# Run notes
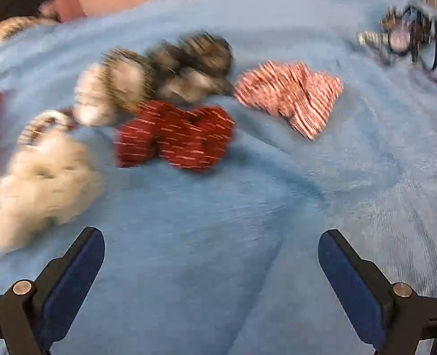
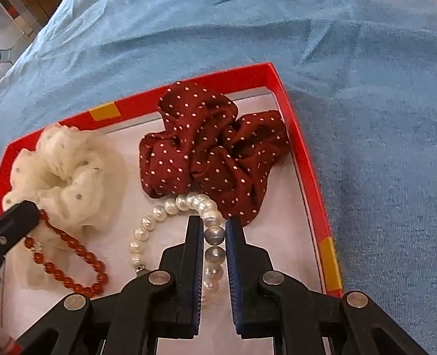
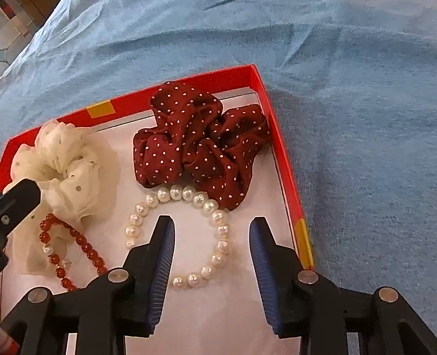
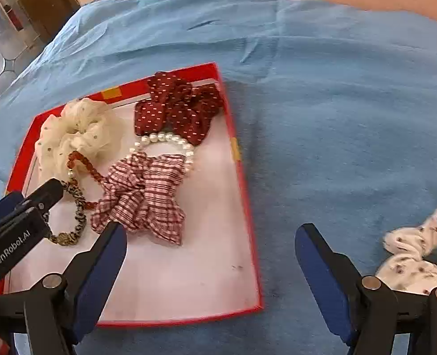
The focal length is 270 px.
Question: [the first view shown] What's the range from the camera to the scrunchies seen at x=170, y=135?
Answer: Roughly 19.6 centimetres from the viewpoint.

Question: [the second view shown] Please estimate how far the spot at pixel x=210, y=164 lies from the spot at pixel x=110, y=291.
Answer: Best guess: 10.3 centimetres.

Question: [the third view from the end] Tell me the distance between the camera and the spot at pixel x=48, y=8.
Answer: 69.4 centimetres.

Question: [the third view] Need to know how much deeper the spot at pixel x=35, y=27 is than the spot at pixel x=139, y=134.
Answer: by 51.1 centimetres

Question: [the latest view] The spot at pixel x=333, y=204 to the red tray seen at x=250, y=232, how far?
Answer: The distance is about 7.7 centimetres.

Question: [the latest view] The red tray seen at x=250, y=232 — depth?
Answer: About 18.5 centimetres from the camera.

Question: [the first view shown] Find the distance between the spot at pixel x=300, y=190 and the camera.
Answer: The spot at pixel x=300, y=190 sits about 18.1 centimetres away.

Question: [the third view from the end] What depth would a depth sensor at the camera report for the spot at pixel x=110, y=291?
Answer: Looks like 15.4 centimetres.

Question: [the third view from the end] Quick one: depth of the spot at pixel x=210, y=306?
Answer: It's roughly 13.9 centimetres from the lens.

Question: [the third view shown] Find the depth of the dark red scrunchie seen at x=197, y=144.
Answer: The dark red scrunchie seen at x=197, y=144 sits about 16.3 centimetres away.

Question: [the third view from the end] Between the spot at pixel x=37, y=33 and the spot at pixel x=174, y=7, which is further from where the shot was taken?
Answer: The spot at pixel x=37, y=33 lies farther out.

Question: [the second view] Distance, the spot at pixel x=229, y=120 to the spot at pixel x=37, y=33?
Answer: Best guess: 95.3 centimetres.

